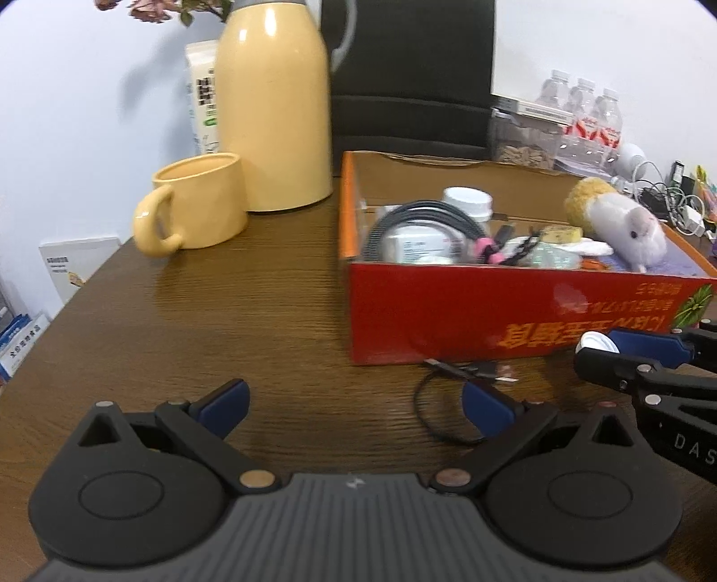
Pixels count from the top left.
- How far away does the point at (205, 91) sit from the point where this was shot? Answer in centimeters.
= 34.4
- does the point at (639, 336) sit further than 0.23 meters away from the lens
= No.
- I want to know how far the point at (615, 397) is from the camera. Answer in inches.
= 6.2
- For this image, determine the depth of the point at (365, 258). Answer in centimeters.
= 21.4
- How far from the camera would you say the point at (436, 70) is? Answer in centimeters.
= 37.7
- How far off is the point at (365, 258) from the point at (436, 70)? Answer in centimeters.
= 34.9
